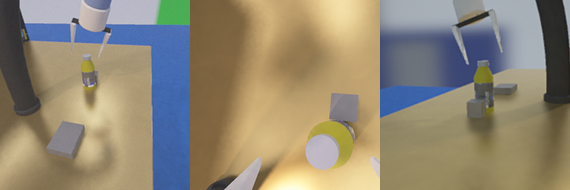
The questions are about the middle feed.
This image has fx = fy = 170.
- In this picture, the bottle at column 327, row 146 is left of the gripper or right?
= right
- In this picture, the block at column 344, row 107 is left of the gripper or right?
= right
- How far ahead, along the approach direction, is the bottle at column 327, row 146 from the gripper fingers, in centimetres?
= 0.6
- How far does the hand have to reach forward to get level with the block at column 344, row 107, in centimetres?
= 10.3
